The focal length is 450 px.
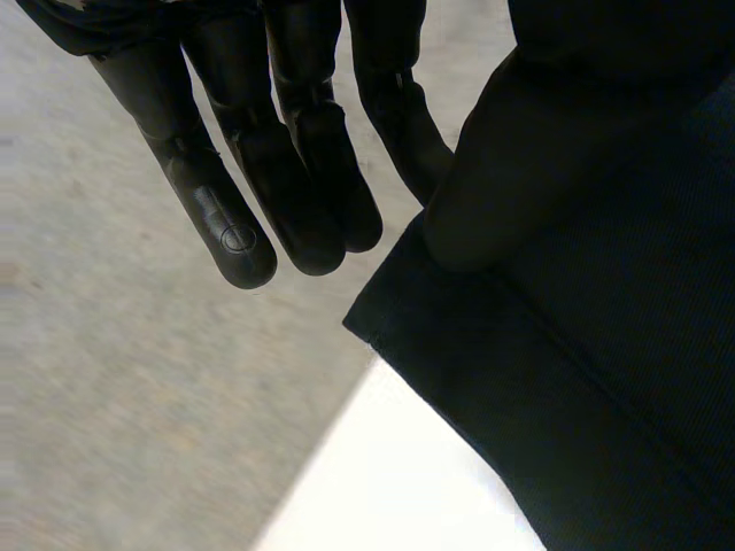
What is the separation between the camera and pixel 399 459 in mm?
375

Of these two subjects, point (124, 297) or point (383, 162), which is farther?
point (383, 162)

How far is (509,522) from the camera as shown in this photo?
0.238 m

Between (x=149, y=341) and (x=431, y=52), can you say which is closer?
(x=149, y=341)

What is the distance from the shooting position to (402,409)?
42.9 cm

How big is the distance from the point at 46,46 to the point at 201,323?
13.83 inches

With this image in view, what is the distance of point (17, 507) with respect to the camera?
19.16 inches

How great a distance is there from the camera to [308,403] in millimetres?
570

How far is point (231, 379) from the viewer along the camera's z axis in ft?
1.790

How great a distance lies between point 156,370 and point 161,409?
46 millimetres

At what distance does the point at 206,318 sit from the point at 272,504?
246 millimetres

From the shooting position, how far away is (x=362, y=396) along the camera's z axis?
0.548 m

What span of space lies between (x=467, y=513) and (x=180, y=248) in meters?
0.424

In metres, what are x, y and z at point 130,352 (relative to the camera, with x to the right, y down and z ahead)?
(-0.274, 0.085, 0.516)

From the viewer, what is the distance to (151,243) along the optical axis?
523mm

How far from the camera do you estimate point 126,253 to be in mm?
516

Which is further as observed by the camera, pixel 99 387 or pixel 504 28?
pixel 504 28

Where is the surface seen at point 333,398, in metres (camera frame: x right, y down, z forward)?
(-0.045, 0.154, 0.578)

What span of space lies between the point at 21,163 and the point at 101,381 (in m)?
0.256

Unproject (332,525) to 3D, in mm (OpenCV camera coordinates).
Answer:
(-33, 224, 408)

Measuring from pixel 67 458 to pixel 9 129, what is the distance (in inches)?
14.50
